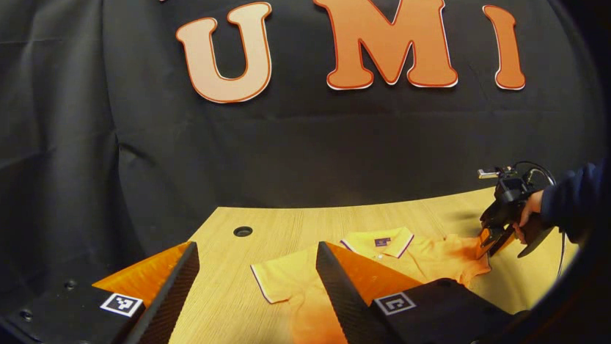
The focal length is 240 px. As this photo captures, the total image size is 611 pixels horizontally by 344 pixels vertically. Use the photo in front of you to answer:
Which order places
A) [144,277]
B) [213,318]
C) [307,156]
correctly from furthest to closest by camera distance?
1. [307,156]
2. [213,318]
3. [144,277]

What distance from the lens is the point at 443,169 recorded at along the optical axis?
0.673m

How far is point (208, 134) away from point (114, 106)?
1.170 feet

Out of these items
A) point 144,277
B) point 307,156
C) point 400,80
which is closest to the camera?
point 144,277

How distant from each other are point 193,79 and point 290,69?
0.294m

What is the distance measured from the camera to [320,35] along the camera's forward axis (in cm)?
52.0

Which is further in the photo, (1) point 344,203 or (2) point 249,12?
(1) point 344,203

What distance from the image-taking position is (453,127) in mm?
602

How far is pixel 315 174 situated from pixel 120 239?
2.278 ft

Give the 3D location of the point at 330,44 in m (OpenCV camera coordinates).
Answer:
(0.083, -0.372, 0.531)

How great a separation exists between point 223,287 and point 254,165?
1.356 feet

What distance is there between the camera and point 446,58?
0.504 m

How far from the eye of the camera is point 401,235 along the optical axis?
0.530 m

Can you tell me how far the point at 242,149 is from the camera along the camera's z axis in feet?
2.209

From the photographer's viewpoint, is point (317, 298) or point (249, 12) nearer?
point (317, 298)

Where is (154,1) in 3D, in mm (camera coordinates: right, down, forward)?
(-475, -648, 459)

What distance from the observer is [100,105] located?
0.492 meters

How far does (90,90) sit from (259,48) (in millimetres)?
551

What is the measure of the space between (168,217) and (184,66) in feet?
1.906

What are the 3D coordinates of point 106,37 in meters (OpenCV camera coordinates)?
(-0.663, -0.519, 0.455)

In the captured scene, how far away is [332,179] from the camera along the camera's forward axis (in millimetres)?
714

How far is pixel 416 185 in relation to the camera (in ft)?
2.325

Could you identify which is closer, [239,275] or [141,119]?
[239,275]
